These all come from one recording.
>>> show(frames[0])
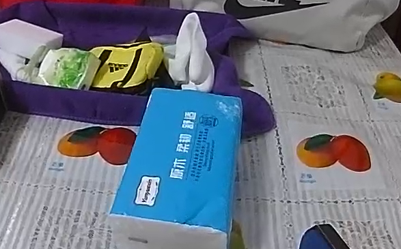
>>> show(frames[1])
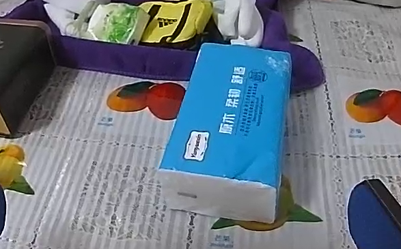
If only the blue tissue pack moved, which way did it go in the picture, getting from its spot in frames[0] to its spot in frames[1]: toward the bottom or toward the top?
toward the top

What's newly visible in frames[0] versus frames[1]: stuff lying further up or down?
up

